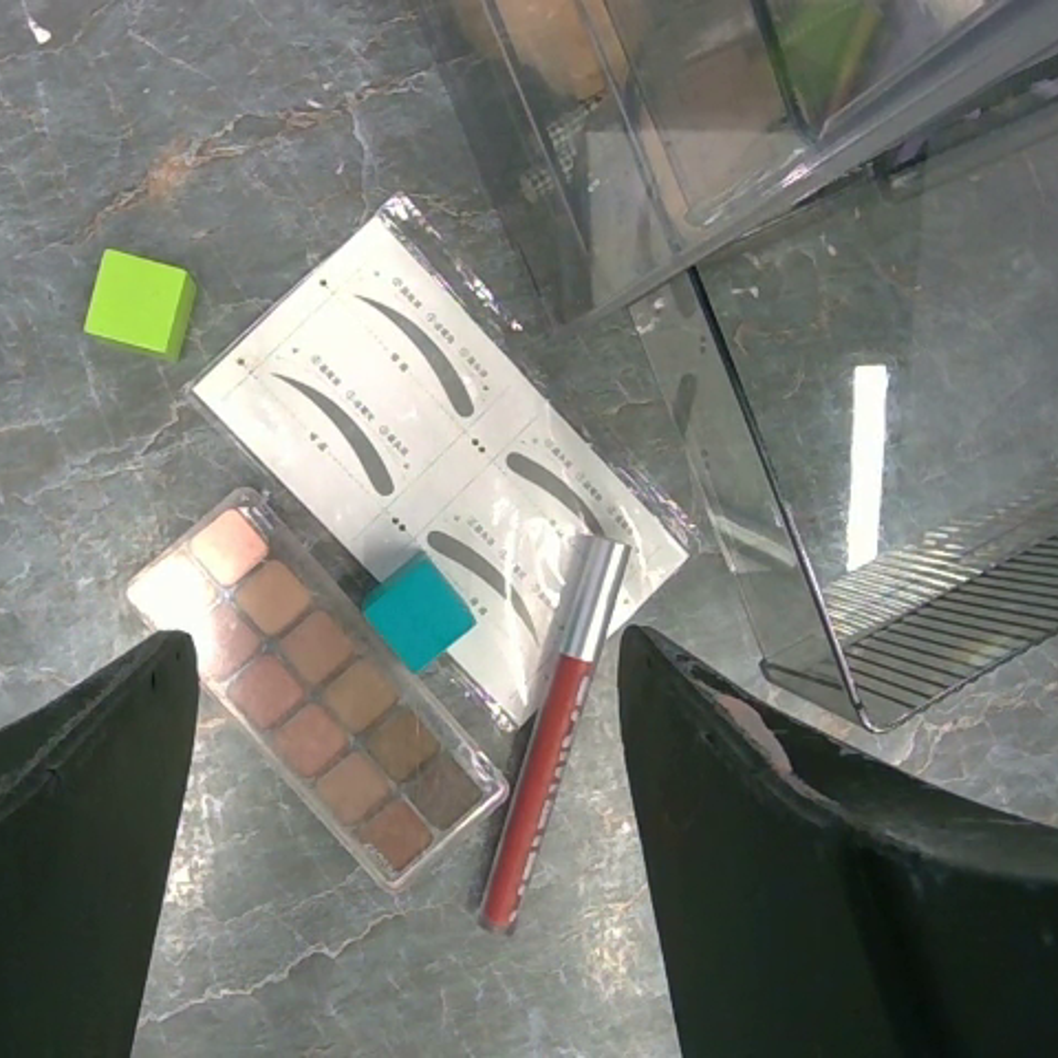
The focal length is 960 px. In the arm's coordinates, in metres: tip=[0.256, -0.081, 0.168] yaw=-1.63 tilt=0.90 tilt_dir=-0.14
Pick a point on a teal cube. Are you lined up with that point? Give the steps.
Teal cube: at (417, 611)
Where the gripper would land if it went straight down: (360, 599)
Error right in the picture ~ 0.017 m
Error up in the picture ~ -0.003 m
Picture right, in the arm's axes = (cos(yaw), sin(yaw)) = (cos(-1.63), sin(-1.63)) = (-0.059, -0.998)
Picture up, in the arm's axes = (-sin(yaw), cos(yaw)) = (0.998, -0.059)
Move = error right * picture right + error up * picture up = 0.017 * (-0.059, -0.998) + (-0.003) * (0.998, -0.059) = (-0.004, -0.017) m
Goal = tip + move = (0.256, -0.081) + (-0.004, -0.017) = (0.252, -0.098) m
Distance to move = sqrt((-0.004)**2 + (-0.017)**2) = 0.017 m
Lined up (within 0.02 m)? 0.017 < 0.02, so yes
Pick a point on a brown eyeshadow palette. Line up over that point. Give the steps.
Brown eyeshadow palette: at (351, 728)
Where the gripper would land if it went straight down: (360, 599)
Error right in the picture ~ -0.002 m
Error up in the picture ~ -0.042 m
Picture right, in the arm's axes = (cos(yaw), sin(yaw)) = (cos(-1.63), sin(-1.63)) = (-0.059, -0.998)
Picture up, in the arm's axes = (-sin(yaw), cos(yaw)) = (0.998, -0.059)
Move = error right * picture right + error up * picture up = -0.002 * (-0.059, -0.998) + (-0.042) * (0.998, -0.059) = (-0.042, 0.004) m
Goal = tip + move = (0.256, -0.081) + (-0.042, 0.004) = (0.214, -0.077) m
Distance to move = sqrt((-0.042)**2 + 0.004**2) = 0.042 m
Lined up before the move (within 0.02 m)? 0.042 >= 0.02, so no
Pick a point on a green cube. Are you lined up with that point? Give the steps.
Green cube: at (144, 287)
Where the gripper would land if it went straight down: (360, 599)
Error right in the picture ~ -0.061 m
Error up in the picture ~ 0.091 m
Picture right, in the arm's axes = (cos(yaw), sin(yaw)) = (cos(-1.63), sin(-1.63)) = (-0.059, -0.998)
Picture up, in the arm's axes = (-sin(yaw), cos(yaw)) = (0.998, -0.059)
Move = error right * picture right + error up * picture up = -0.061 * (-0.059, -0.998) + 0.091 * (0.998, -0.059) = (0.094, 0.056) m
Goal = tip + move = (0.256, -0.081) + (0.094, 0.056) = (0.350, -0.025) m
Distance to move = sqrt(0.094**2 + 0.056**2) = 0.109 m
Lined up (within 0.02 m)? 0.109 >= 0.02, so no
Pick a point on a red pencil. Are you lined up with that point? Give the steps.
Red pencil: at (585, 607)
Where the gripper would land if it went straight down: (360, 599)
Error right in the picture ~ 0.072 m
Error up in the picture ~ -0.004 m
Picture right, in the arm's axes = (cos(yaw), sin(yaw)) = (cos(-1.63), sin(-1.63)) = (-0.059, -0.998)
Picture up, in the arm's axes = (-sin(yaw), cos(yaw)) = (0.998, -0.059)
Move = error right * picture right + error up * picture up = 0.072 * (-0.059, -0.998) + (-0.004) * (0.998, -0.059) = (-0.008, -0.072) m
Goal = tip + move = (0.256, -0.081) + (-0.008, -0.072) = (0.248, -0.153) m
Distance to move = sqrt((-0.008)**2 + (-0.072)**2) = 0.072 m
Lined up (within 0.02 m)? 0.072 >= 0.02, so no
